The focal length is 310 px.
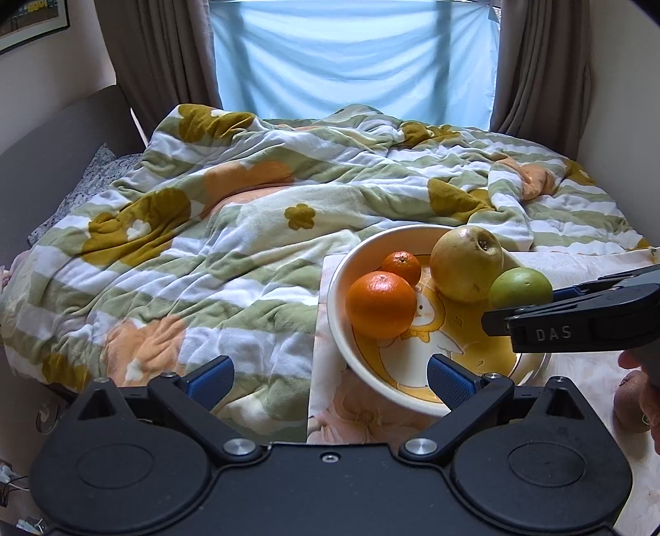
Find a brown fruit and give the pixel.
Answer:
(631, 404)

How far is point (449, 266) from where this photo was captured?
24.4cm

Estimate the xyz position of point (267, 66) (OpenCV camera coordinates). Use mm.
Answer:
(-284, -1010, 1110)

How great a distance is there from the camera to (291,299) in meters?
0.519

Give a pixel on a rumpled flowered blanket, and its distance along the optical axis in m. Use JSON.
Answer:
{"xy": [206, 248], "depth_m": 0.647}

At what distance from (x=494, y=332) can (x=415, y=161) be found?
31.74 inches

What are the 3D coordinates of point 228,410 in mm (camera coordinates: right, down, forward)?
(-159, 190, 436)

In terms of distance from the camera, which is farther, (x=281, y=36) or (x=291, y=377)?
(x=281, y=36)

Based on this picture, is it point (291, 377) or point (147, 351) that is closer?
point (291, 377)

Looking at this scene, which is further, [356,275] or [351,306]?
[356,275]

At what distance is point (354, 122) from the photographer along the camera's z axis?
1002mm

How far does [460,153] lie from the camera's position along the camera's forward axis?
0.863 meters

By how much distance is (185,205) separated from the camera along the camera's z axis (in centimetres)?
71.2

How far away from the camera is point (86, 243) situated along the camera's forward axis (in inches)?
21.81

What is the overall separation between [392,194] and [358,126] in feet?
1.572

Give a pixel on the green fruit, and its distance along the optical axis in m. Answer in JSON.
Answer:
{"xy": [521, 287], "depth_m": 0.189}

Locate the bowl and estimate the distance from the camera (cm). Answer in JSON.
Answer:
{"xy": [336, 289], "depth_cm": 25.2}

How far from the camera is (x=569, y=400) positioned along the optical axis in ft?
0.232

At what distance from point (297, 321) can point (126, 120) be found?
1.308m

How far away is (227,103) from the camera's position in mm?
1226
